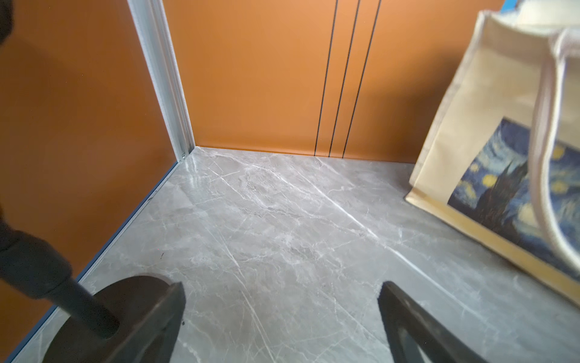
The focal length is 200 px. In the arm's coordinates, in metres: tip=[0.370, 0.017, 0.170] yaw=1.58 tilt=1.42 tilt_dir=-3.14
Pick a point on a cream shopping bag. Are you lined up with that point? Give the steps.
Cream shopping bag: at (474, 184)
Where the gripper would land if lowered straight down: below the picture
Gap right in the picture ≈ 0.263 m
Gap up in the picture ≈ 0.172 m
Picture right, in the arm's axes = (cos(yaw), sin(yaw)) = (cos(1.58), sin(1.58)) = (-0.009, 1.000)
Picture up, in the arm's axes = (-sin(yaw), cos(yaw)) = (-1.000, -0.009)
Move = gap right · picture right + gap up · picture up = 0.263 · (-0.009, 1.000) + 0.172 · (-1.000, -0.009) = (-0.174, 0.261) m
Goal = tip + move = (0.370, 0.017) + (-0.174, 0.261) = (0.196, 0.278) m
Distance to move = √((-0.174)² + 0.261²) = 0.314 m
Lined up (within 0.02 m)? 0.314 ≥ 0.02, so no
